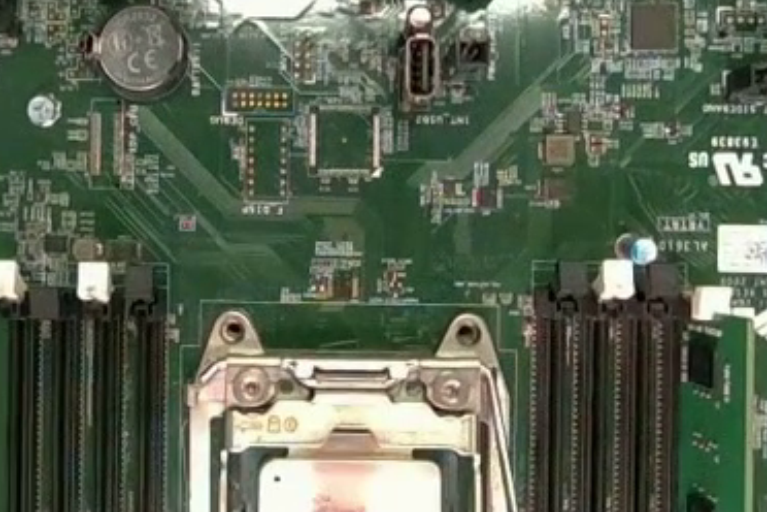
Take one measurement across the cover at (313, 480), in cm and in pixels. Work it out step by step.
True size ≈ 7.7 cm
Opposite edges: (187, 479), (513, 482)
Size in the image = sqrt((513 - 187)^2 + (482 - 479)^2) = 326 px
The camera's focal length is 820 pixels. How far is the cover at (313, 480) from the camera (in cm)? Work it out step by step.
Distance = focal length * true size / size in the image = 820 * 7.7 / 326 = 19.4 cm
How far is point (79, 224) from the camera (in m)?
0.196
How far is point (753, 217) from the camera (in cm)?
19.4
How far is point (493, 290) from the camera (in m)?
0.195
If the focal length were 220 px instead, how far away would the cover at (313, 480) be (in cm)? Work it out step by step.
Distance = focal length * true size / size in the image = 220 * 7.7 / 326 = 5.2 cm
